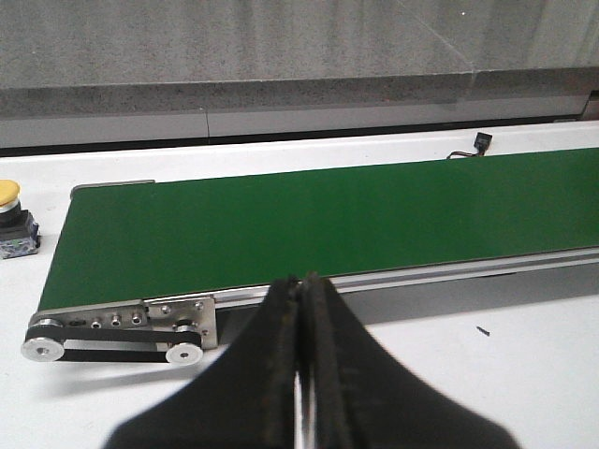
> If I pad the canvas so the yellow button @ x=9, y=187 ends up centred, which side needs the extra padding, left or right? Return JSON.
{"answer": "left"}
> Which side edge of the frame is the yellow button @ x=9, y=187 farthest from: right or left? Return JSON.
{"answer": "right"}
